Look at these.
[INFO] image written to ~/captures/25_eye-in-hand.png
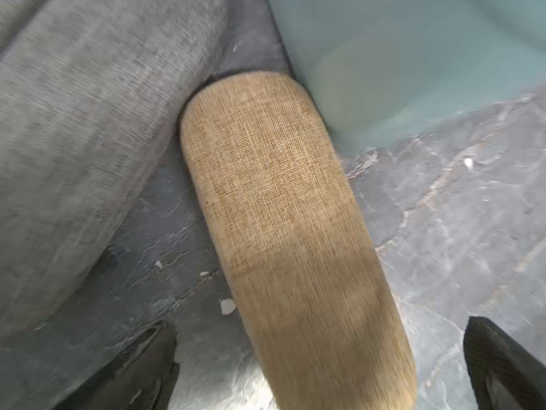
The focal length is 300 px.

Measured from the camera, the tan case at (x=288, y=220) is 120 mm away.
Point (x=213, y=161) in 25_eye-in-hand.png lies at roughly 122 mm from the camera.
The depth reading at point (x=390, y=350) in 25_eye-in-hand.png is 122 mm.
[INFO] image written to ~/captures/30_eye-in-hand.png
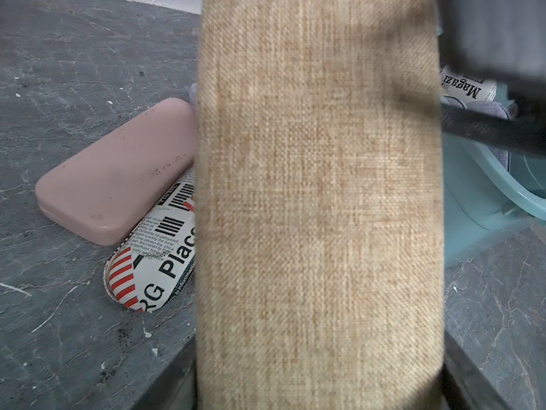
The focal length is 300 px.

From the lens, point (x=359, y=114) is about 62 mm away.
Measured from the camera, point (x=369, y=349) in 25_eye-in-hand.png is 120 mm away.
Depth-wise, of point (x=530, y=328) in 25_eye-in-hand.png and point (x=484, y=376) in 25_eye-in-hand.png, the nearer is point (x=484, y=376) in 25_eye-in-hand.png.
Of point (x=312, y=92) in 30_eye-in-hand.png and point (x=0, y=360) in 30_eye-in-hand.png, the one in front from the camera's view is point (x=312, y=92) in 30_eye-in-hand.png.
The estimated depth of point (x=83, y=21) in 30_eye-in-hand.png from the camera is 418 mm.
